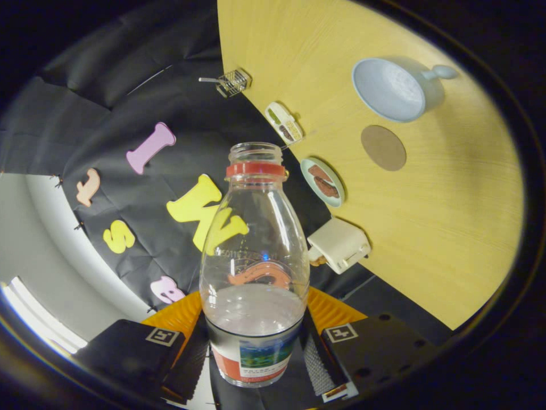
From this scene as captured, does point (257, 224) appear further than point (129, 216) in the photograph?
No

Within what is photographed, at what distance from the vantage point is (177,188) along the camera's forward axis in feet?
2.431

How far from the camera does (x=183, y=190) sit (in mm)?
748

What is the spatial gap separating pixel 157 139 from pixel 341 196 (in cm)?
81.7

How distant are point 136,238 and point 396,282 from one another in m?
1.200

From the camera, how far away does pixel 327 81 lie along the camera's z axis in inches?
9.04

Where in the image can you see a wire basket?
[232,83]

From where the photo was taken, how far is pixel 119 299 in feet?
2.329

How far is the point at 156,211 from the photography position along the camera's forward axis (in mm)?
738

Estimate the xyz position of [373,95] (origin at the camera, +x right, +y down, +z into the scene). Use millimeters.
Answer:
(104, -123, 126)

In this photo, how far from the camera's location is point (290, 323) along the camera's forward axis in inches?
3.04

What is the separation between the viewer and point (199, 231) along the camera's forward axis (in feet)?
2.574

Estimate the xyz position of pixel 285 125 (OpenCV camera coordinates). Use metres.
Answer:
(0.041, -0.264, 0.487)

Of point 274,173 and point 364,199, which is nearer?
point 274,173

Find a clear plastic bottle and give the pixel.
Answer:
[255,239]

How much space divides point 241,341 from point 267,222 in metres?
0.075

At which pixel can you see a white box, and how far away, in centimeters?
(340, 245), 57.0 centimeters

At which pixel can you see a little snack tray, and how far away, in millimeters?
(284, 122), 474 millimeters

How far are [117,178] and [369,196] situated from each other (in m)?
1.042

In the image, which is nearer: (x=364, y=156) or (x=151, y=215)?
(x=364, y=156)

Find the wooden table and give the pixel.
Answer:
(439, 239)

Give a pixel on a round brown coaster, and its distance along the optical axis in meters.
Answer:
[384, 147], 0.245 meters

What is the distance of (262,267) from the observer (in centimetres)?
7.9
